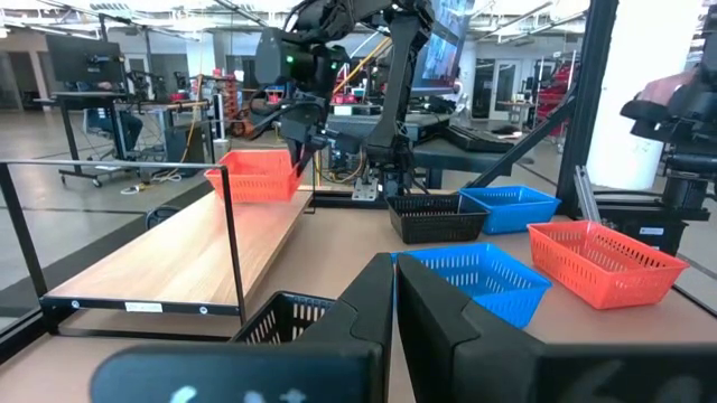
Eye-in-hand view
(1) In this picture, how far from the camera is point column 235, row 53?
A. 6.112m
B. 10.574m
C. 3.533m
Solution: C. 3.533m
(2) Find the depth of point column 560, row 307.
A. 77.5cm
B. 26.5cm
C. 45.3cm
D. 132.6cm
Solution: C. 45.3cm
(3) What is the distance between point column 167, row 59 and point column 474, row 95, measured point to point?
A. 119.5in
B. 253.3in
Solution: A. 119.5in
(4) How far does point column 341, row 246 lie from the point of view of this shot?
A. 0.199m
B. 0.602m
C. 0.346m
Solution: B. 0.602m
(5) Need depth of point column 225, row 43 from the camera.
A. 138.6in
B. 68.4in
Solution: A. 138.6in
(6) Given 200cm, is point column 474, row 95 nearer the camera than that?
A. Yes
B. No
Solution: B. No
